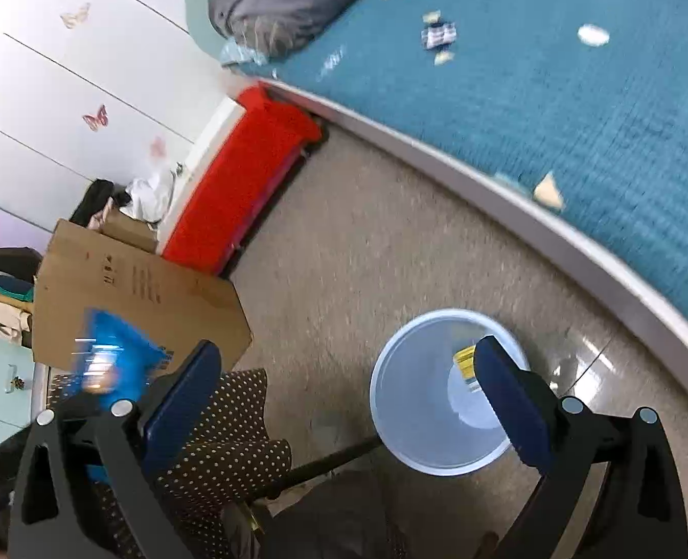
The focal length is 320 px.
The camera sees the surface at <212, 222> at a depth of 117.1 cm.
Along the camera's viewing axis, the surface at <269, 315> is 113.8 cm out.
The z-distance from the camera to the surface at <93, 205> is 97.9 cm.
The surface at <274, 10> lies at roughly 55.0 cm from the camera.
For the surface at <202, 252> versus the surface at <367, 145>, closer to the camera is the surface at <367, 145>.
Relative to the camera, the surface at <242, 105> sits at a depth of 98.6 cm.
